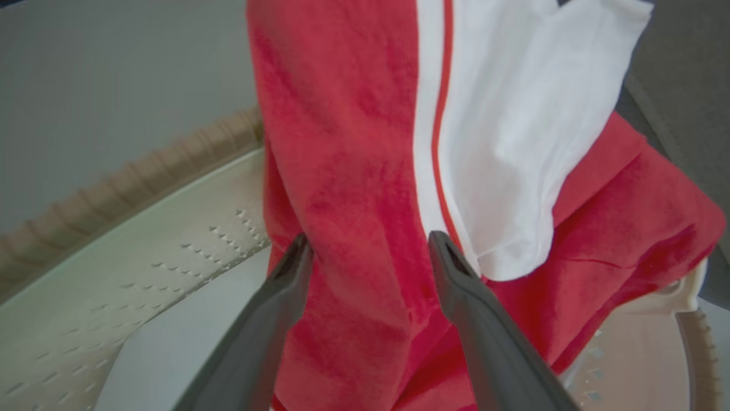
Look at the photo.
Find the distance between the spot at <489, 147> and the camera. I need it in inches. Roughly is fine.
About 5 in from the camera.
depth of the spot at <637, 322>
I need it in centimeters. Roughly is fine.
15 cm or so.
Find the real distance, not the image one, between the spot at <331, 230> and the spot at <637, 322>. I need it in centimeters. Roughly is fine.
~18 cm
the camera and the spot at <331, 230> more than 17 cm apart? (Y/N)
N
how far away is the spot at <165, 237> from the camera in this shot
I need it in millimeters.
Approximately 110 mm.
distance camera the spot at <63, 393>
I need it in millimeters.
Its depth is about 123 mm.
